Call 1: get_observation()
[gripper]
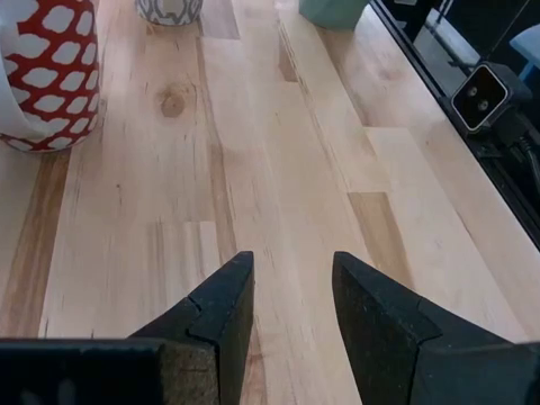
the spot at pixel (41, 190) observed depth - 210 mm
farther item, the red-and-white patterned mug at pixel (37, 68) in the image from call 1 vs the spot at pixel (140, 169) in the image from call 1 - The spot at pixel (140, 169) in the image from call 1
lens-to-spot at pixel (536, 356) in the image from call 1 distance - 38 mm
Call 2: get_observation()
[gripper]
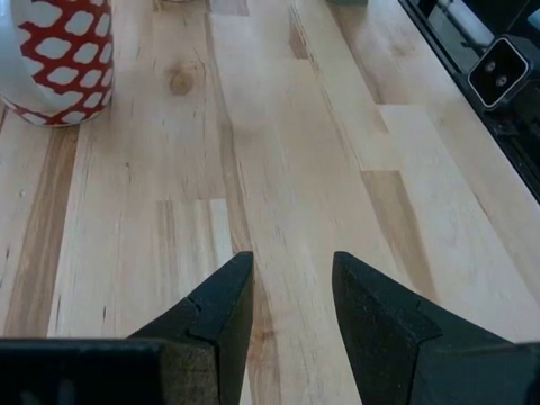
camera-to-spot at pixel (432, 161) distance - 271 mm
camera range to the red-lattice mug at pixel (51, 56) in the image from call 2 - 179 mm
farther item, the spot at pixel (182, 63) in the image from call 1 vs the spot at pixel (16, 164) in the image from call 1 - The spot at pixel (182, 63) in the image from call 1
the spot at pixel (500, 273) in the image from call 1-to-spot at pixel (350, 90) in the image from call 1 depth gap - 97 mm
